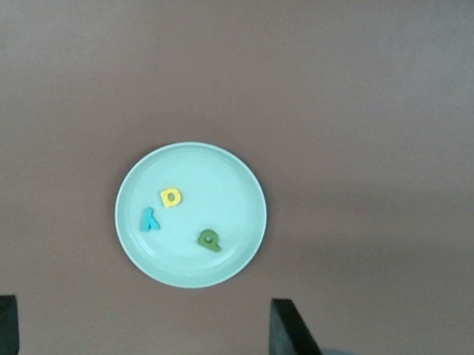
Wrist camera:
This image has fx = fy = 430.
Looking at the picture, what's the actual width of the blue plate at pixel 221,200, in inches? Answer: 7.8 in.
